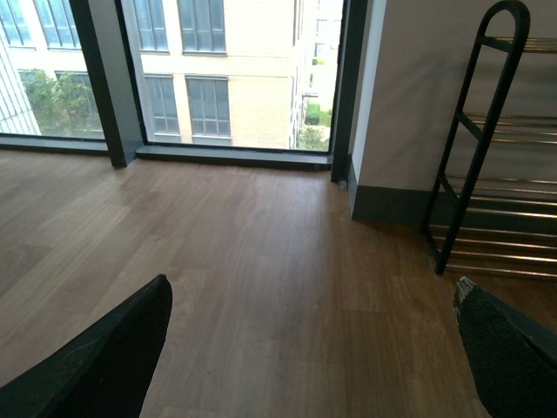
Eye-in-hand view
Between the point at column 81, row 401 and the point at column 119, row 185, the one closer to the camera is the point at column 81, row 401.
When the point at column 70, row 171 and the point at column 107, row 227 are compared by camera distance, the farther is the point at column 70, row 171.
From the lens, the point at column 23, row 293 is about 77.8 cm away.
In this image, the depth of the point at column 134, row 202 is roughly 112.7 cm.
